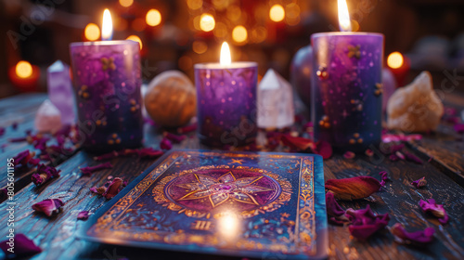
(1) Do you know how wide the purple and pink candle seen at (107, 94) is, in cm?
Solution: 4.9 cm wide.
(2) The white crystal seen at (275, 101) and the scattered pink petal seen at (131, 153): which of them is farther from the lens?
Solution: The white crystal is farther.
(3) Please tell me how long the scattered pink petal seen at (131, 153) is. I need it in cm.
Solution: around 5.2 cm
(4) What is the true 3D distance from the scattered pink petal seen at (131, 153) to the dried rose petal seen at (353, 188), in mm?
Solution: I'd say 177 mm.
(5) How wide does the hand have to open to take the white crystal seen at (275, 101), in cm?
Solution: Around 3.1 cm, I'd say.
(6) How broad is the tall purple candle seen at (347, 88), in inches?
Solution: About 2.0 in, judging by the image.
